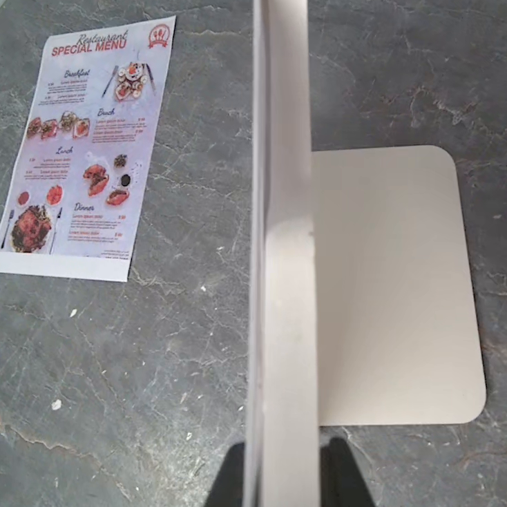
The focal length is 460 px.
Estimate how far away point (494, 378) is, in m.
0.251
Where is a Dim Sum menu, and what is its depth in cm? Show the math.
Location: (70, 221)
Endpoints: (56, 276), (106, 28)
Apparent size = sqrt((106 - 56)^2 + (276 - 28)^2) = 253 px
Actual size ≈ 20.7 cm
Depth = focal length * actual size / apparent size = 460 * 20.7 / 253 = 37.6 cm
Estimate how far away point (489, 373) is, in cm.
25.2
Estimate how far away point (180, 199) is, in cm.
34.5
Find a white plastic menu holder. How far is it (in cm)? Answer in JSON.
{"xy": [281, 483], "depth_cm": 6.5}
